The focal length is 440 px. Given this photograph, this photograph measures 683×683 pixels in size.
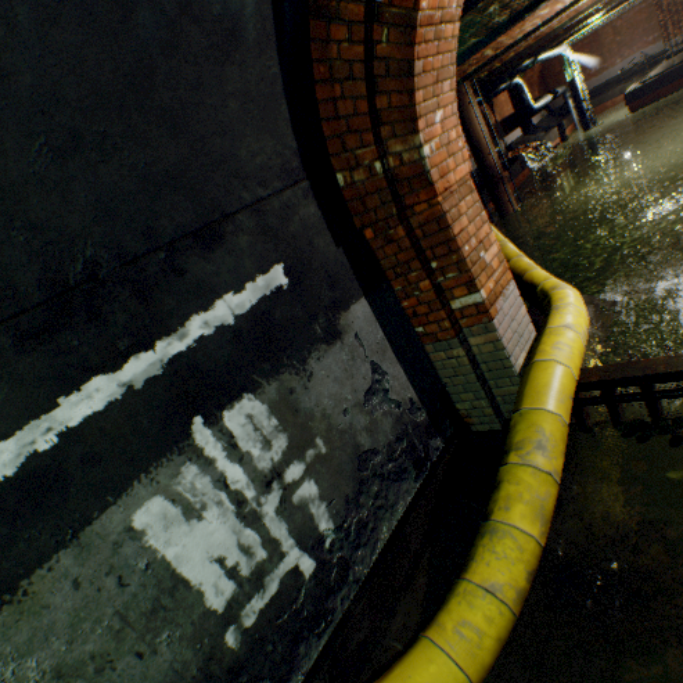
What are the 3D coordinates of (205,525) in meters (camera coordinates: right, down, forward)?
(-0.73, 1.01, 2.40)

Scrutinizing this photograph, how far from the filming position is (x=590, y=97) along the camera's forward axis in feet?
124

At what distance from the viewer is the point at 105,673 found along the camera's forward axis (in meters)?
1.97

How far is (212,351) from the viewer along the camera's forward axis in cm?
261

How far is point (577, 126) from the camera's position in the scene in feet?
117

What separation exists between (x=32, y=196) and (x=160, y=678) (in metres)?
2.27

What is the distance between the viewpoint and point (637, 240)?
2031cm

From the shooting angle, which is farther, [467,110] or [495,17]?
[467,110]

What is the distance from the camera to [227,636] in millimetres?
2356

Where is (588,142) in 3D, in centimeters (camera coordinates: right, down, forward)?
(1780, -1419, 3177)

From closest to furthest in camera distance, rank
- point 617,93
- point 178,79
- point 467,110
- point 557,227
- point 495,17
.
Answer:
point 178,79 < point 495,17 < point 467,110 < point 557,227 < point 617,93

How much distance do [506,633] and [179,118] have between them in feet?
11.2

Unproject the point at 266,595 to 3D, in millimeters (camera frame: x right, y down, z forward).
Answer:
(-436, 1508, 2551)

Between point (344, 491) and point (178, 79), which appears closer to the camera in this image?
point (178, 79)

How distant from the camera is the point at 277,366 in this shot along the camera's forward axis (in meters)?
2.91

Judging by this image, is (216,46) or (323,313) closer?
(216,46)

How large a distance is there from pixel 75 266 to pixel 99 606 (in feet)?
5.06

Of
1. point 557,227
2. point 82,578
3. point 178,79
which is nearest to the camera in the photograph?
point 82,578

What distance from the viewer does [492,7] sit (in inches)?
394

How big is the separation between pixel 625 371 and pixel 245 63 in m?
3.48

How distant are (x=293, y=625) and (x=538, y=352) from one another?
279 cm

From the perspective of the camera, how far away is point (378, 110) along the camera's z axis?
127 inches

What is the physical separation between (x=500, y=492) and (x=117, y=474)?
2374 mm
